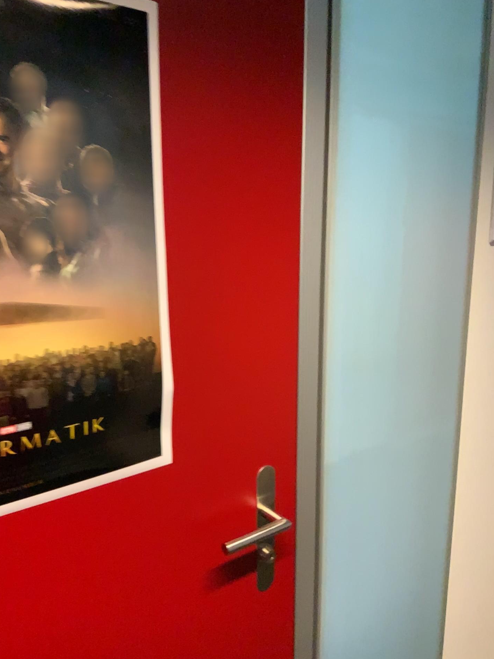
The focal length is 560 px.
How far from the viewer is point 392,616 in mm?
1301

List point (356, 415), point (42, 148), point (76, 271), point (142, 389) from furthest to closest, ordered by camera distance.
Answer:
point (356, 415)
point (142, 389)
point (76, 271)
point (42, 148)

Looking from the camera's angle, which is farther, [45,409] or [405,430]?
[405,430]

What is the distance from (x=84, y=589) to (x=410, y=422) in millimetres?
757

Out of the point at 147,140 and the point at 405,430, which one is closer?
the point at 147,140

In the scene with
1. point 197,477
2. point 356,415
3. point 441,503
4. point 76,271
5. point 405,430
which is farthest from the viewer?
point 441,503

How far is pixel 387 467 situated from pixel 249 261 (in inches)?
23.6

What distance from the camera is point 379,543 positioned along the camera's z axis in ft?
4.01

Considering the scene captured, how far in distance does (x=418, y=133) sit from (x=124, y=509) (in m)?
0.87

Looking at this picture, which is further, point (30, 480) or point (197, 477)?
point (197, 477)

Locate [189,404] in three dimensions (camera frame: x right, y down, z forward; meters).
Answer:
(-0.09, 0.11, 0.84)

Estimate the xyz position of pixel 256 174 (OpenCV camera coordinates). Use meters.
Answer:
(0.02, -0.24, 0.85)

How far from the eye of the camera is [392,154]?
105cm

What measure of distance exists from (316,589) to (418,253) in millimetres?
708

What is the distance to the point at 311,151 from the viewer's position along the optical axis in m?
0.91

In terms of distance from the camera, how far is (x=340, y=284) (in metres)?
1.01

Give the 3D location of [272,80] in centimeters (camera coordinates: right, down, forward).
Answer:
(4, -37, 84)

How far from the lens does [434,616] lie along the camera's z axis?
1.43m

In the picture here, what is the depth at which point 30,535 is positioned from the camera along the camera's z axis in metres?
0.71

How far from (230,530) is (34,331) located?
484 mm

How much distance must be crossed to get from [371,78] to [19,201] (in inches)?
26.1

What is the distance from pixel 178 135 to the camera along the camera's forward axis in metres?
0.75

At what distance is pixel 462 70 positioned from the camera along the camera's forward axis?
3.84 ft
